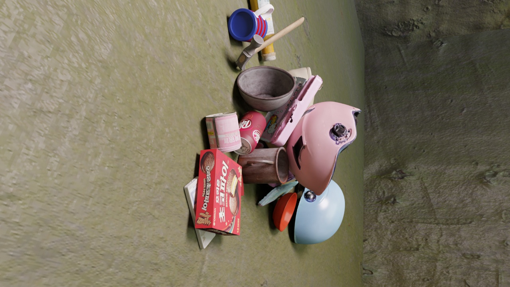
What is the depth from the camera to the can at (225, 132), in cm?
76.4
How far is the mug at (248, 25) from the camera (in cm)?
89.2
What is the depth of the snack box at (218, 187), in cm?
75.1
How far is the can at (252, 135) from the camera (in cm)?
88.1
